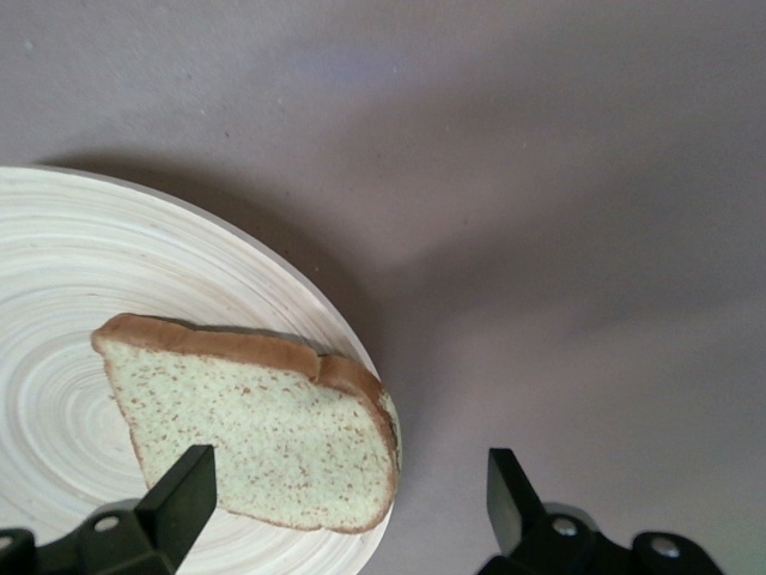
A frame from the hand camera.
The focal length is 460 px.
Q1. Would a small pan to the left move the plate @ 72,312 closer to the edge of the picture? Return JSON.
A1. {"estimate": "no"}

Q2. Would the slice @ 257,431 survive a crop that discards the right half of the image? Return JSON.
A2. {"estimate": "yes"}

